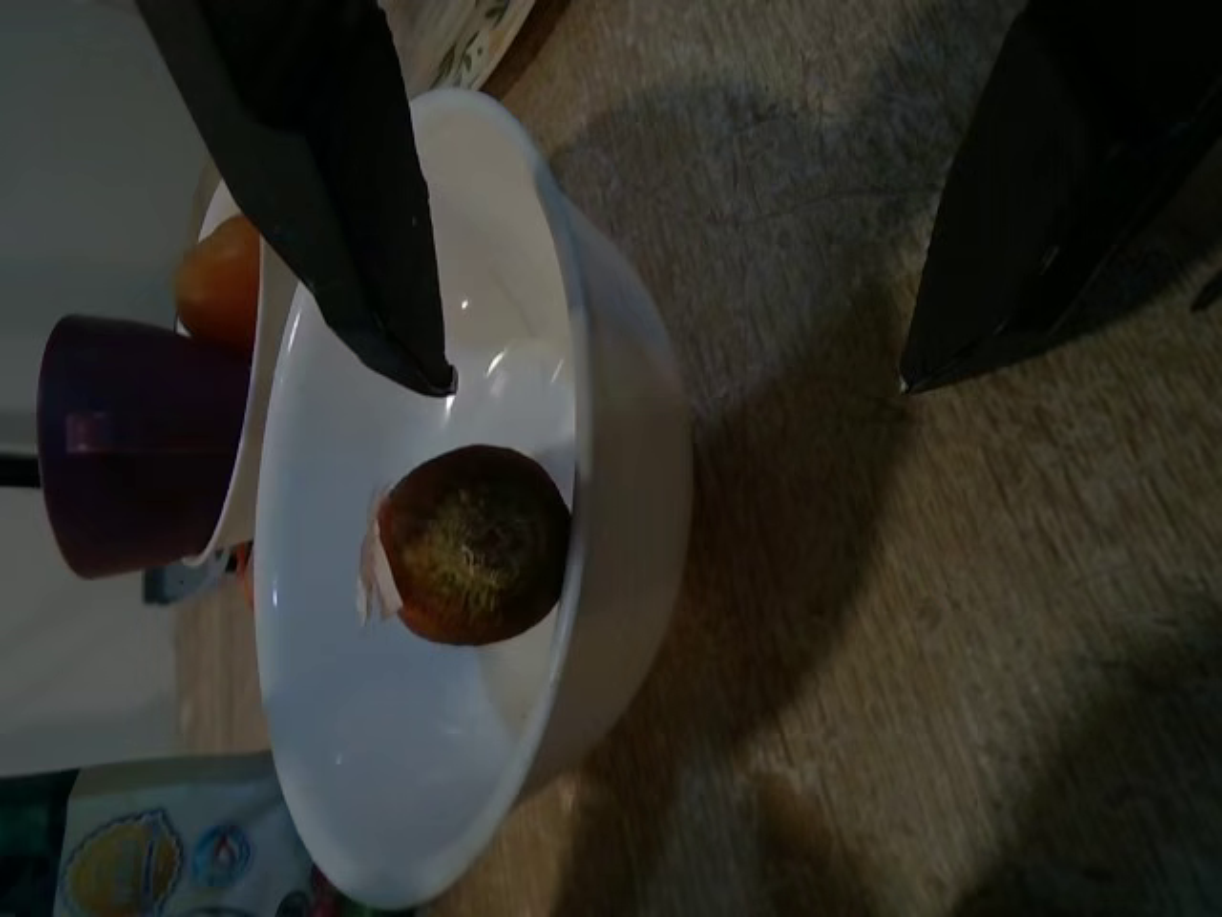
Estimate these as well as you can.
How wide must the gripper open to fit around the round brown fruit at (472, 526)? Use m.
0.023 m
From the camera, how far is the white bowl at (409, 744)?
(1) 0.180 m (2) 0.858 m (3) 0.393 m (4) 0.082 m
(1)
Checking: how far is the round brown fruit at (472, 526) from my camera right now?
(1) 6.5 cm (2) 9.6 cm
(2)
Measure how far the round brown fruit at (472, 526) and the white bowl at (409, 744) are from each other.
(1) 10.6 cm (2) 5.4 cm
(1)
